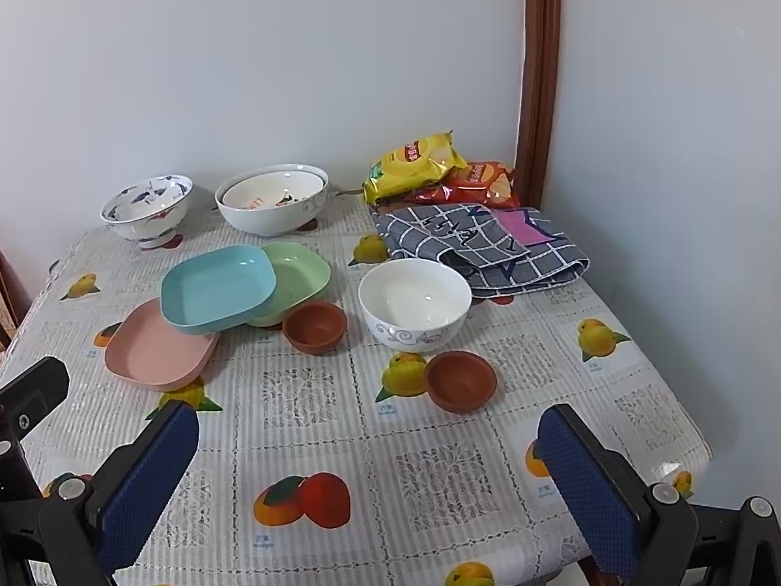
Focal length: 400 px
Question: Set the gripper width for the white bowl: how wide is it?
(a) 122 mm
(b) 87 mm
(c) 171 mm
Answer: a

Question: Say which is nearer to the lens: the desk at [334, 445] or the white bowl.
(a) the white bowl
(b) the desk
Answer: b

